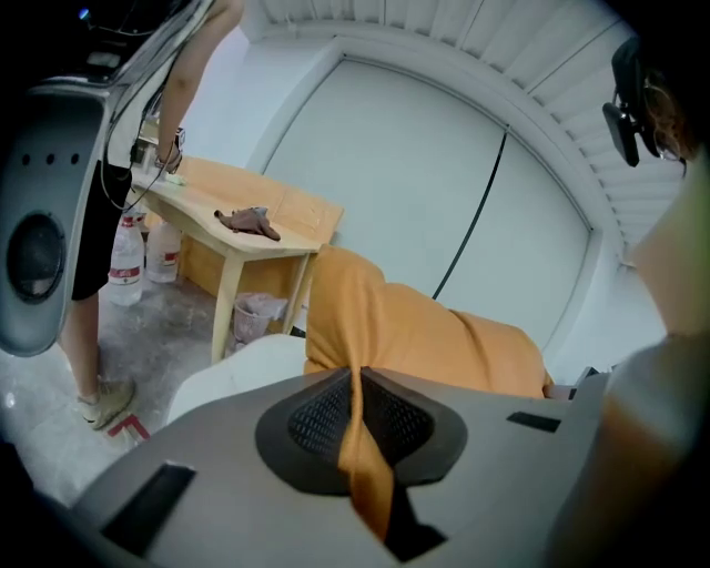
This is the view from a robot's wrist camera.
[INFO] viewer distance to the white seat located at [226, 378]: 334 mm
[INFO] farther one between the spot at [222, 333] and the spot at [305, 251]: The spot at [305, 251]
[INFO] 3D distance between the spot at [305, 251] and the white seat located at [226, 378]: 450 mm
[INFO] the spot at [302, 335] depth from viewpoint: 1213 mm
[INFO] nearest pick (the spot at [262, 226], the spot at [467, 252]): The spot at [262, 226]
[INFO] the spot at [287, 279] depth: 1062 mm
